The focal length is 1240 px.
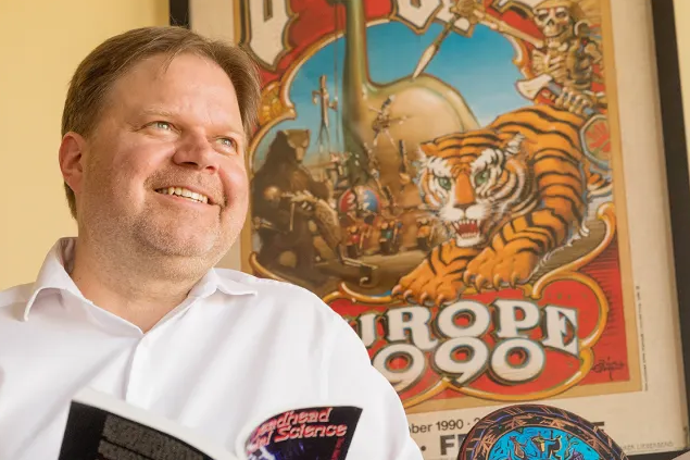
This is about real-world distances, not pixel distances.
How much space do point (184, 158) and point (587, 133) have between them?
2.50 ft

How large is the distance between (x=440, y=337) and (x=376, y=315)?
115 millimetres

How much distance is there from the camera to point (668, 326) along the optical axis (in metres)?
1.99

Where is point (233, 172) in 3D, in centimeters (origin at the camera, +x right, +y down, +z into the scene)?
(-15, -8, 171)

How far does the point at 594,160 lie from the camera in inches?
82.0

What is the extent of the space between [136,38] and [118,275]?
36 cm

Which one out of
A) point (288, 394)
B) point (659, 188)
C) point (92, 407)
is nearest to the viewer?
point (92, 407)

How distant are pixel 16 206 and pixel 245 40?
503 mm

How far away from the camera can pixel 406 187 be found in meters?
2.12

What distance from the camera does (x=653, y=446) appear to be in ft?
6.36

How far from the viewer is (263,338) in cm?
162

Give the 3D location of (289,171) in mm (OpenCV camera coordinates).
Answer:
(-96, -103, 2165)

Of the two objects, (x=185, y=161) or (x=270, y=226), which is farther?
(x=270, y=226)

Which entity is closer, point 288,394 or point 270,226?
point 288,394

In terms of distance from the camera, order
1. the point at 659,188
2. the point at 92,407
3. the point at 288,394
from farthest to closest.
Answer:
the point at 659,188
the point at 288,394
the point at 92,407

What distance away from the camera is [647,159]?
2070 millimetres

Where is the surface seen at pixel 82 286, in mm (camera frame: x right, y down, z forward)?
(-352, 76, 1683)

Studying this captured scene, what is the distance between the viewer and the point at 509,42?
2.16 metres

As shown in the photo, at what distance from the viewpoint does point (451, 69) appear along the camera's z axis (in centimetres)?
217

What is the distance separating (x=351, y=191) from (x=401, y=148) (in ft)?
0.38

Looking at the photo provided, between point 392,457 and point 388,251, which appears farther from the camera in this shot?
point 388,251

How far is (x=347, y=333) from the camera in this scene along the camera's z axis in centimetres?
169

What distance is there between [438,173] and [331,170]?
186 millimetres
